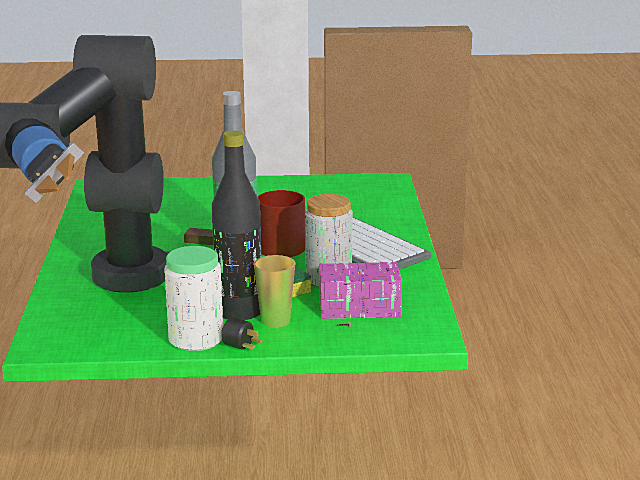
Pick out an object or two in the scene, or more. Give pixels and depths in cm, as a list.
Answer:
- plug [239, 334]: 187.7 cm
- box [360, 290]: 197.6 cm

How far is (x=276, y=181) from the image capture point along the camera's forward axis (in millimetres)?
2578

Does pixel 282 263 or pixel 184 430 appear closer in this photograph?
pixel 282 263

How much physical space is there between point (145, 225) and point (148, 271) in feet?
0.25

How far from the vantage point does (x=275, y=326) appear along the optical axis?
1.97 meters

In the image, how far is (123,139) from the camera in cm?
200.6

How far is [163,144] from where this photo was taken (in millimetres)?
5234

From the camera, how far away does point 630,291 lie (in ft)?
12.75

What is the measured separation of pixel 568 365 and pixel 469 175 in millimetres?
1541

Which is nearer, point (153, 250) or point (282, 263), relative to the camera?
point (282, 263)

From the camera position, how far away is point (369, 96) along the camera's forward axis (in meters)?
3.81

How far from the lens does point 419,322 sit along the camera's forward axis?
198.0 centimetres

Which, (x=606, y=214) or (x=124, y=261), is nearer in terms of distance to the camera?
(x=124, y=261)

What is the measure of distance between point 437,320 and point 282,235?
0.36m

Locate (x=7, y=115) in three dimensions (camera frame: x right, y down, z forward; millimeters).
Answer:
(-474, -189, 1891)

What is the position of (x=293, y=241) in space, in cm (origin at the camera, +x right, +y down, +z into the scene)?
(-4.7, 0.3, 221.1)

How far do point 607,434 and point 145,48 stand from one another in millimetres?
1720

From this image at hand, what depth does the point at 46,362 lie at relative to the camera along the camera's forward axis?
186.4 centimetres
